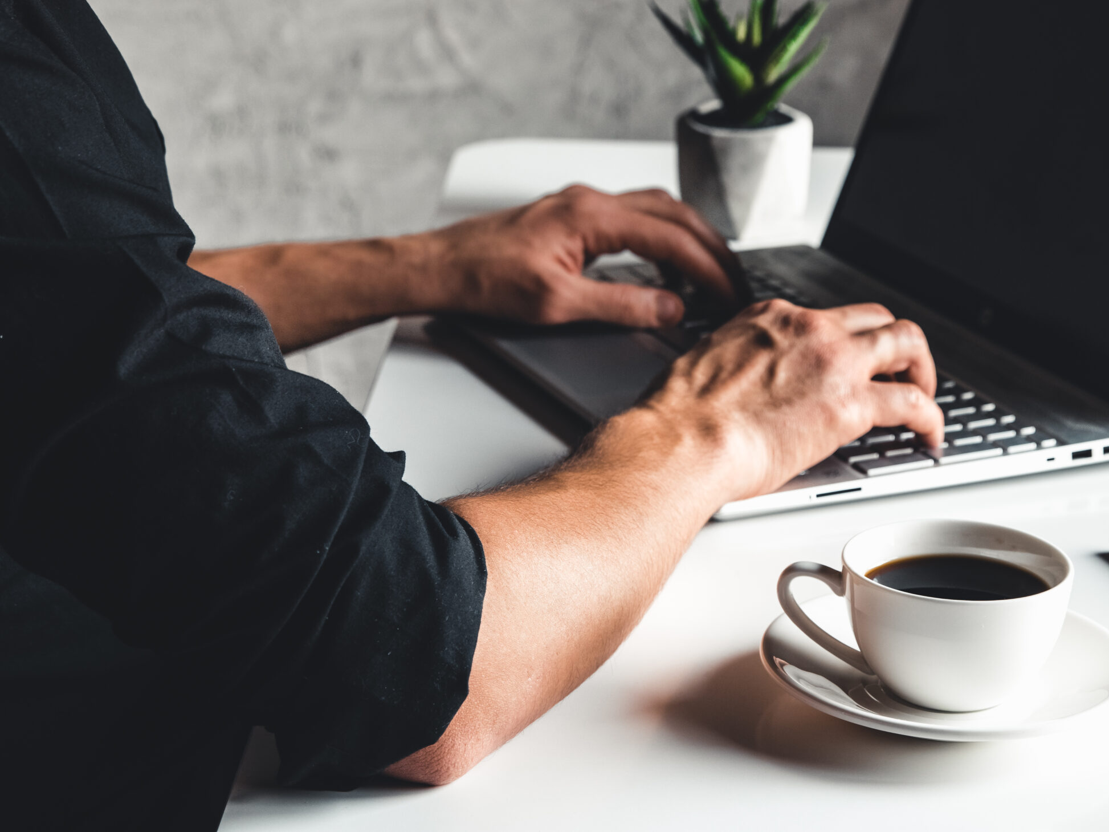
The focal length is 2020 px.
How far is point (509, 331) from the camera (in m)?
1.140
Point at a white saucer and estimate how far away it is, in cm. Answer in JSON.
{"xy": [1022, 715], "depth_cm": 76.8}
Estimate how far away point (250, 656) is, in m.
0.749
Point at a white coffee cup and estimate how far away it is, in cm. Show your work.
Pixel: (941, 628)
Opposite edges: (778, 599), (1061, 625)
Size in the image = sqrt((1061 - 778)^2 + (625 - 599)^2) = 284 px
Actual size ≈ 10.7 cm
Depth = focal length * actual size / size in the image = 2020 * 10.7 / 284 = 76.1 cm
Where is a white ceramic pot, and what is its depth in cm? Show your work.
Pixel: (746, 173)
Opposite edges: (677, 152), (807, 190)
Size in the image = sqrt((807 - 677)^2 + (190 - 152)^2) = 135 px
Actual size ≈ 9.0 cm
Depth = focal length * actual size / size in the image = 2020 * 9.0 / 135 = 134.7 cm
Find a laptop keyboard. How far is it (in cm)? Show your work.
Pixel: (880, 444)
Opposite edges: (595, 269), (1055, 444)
Size in the image = sqrt((1055 - 595)^2 + (444 - 269)^2) = 492 px
Actual size ≈ 24.3 cm
Depth = focal length * actual size / size in the image = 2020 * 24.3 / 492 = 99.8 cm
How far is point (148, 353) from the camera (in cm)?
74.4
